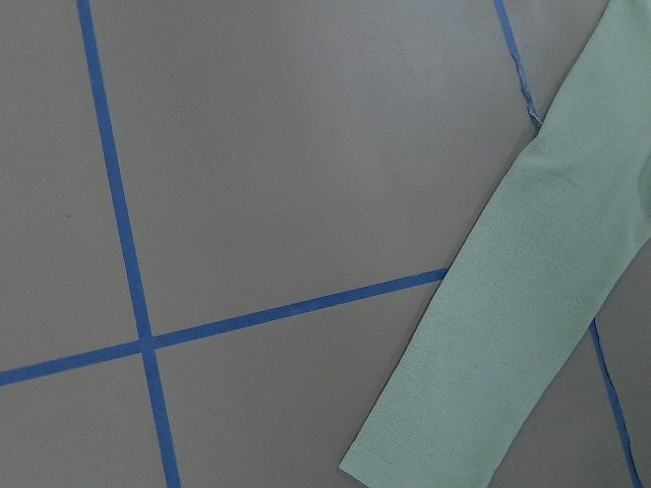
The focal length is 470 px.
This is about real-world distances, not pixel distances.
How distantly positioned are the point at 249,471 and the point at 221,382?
2.85 inches

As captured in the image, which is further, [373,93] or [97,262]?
[373,93]

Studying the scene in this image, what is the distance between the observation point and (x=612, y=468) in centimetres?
43.6

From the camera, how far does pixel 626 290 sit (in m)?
0.47

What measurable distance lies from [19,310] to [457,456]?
37.2cm

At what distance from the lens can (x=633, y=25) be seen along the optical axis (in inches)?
20.57

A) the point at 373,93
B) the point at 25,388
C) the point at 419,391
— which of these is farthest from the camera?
the point at 373,93

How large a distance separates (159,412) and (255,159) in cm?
22.0

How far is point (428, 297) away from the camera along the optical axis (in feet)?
1.40

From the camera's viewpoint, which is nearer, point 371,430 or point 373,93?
point 371,430

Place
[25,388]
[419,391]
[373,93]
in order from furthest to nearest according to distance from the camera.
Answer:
[373,93] > [419,391] > [25,388]

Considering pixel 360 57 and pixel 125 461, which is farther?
pixel 360 57

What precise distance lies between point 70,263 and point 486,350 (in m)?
0.36

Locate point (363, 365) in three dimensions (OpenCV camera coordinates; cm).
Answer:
(3.2, 10.1, 40.3)

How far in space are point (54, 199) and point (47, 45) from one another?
0.13 metres

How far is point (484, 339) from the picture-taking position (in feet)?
1.40

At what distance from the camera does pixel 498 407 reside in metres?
0.42

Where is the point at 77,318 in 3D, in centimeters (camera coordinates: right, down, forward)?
(-19.1, 5.5, 36.3)

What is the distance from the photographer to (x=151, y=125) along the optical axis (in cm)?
39.7

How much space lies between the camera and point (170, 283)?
14.99 inches

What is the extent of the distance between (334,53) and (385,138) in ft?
0.31

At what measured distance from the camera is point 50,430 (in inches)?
13.70

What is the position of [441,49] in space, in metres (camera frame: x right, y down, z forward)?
(0.115, -0.195, 0.468)
